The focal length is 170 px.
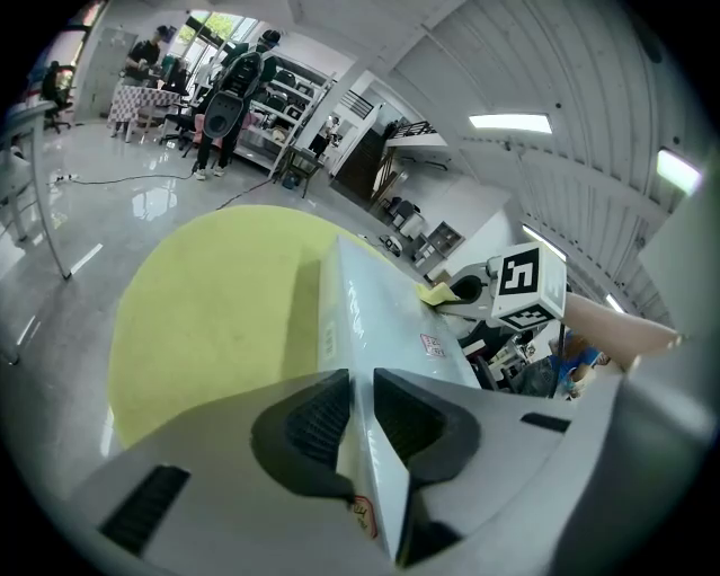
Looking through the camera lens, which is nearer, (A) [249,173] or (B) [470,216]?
(A) [249,173]

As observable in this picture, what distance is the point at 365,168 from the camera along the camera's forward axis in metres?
5.049

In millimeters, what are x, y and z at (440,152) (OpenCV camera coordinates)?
(2180, -3681, 3680)

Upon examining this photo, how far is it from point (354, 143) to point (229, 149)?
364.7 cm

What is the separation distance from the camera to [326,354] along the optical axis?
13.9 centimetres

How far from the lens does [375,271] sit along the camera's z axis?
205 mm

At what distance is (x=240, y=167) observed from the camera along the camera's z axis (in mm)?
2005

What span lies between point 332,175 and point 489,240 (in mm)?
4517

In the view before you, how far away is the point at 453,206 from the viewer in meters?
3.784

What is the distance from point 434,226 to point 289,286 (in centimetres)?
474.2

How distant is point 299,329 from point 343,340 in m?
0.062

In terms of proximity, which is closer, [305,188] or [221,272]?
[221,272]

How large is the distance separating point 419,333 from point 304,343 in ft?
0.390

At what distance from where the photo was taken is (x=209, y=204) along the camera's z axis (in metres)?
1.134

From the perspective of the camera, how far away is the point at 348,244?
21.0 centimetres

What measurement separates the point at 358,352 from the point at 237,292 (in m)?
0.132

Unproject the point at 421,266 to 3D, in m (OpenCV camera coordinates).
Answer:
(1.439, -0.499, 3.823)

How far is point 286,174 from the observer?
243.9 cm

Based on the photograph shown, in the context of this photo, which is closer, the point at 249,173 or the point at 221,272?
the point at 221,272

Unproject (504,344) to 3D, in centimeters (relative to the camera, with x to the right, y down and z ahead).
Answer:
(97.8, 38.2, 92.7)

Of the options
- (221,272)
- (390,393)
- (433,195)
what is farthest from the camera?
(433,195)

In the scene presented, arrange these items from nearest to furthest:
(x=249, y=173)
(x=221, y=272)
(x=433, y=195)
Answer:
(x=221, y=272) < (x=249, y=173) < (x=433, y=195)

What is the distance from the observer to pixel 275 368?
0.130 meters
